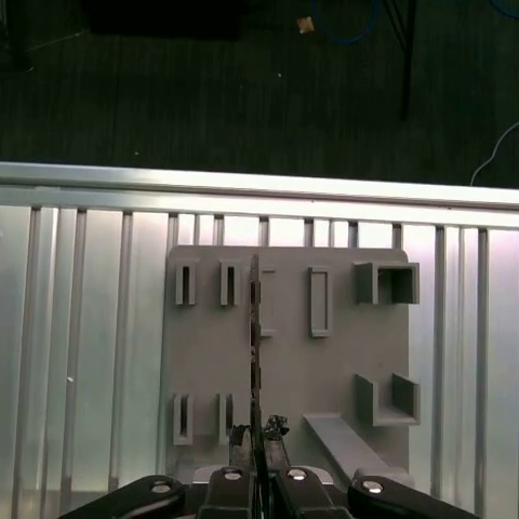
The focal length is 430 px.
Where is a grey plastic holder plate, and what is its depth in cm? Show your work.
Position in the image: (333, 303)
Opposite edges: (164, 363), (408, 363)
Span in the image = 408 − 164 = 244 px
Real span ≈ 20.8 cm
Depth = focal length × real span / span in the image = 430 × 20.8 / 244 = 36.7 cm
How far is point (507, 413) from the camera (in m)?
0.373
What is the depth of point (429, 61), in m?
1.229
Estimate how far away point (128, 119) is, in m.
1.157
